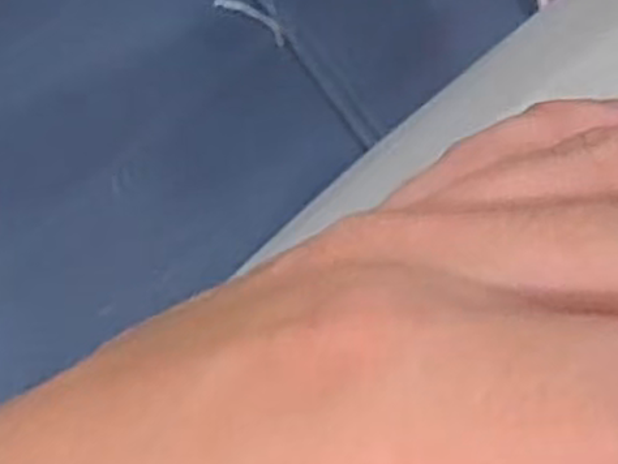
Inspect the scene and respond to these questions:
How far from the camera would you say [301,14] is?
68.6cm

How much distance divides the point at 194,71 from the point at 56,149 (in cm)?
11.9

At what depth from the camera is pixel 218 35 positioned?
0.69 m

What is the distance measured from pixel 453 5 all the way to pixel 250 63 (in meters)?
0.15

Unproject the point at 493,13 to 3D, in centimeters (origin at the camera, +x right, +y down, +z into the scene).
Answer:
(13.2, -15.7, 67.1)

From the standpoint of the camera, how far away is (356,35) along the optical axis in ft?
2.22

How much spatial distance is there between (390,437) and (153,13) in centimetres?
61.1

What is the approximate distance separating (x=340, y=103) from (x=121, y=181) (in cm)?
17.1

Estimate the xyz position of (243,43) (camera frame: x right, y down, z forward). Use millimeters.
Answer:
(-49, -141, 686)

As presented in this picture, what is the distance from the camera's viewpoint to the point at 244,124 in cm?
68.3

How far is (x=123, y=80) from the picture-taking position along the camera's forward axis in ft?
2.26

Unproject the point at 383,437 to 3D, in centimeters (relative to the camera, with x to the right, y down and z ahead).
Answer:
(1.0, 2.6, 12.6)

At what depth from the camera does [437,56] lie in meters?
0.67

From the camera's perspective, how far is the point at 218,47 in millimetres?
688

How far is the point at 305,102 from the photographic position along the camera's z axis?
679mm

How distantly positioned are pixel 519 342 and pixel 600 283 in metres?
0.03

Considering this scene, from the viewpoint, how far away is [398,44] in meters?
0.67

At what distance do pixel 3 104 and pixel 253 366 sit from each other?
606 mm
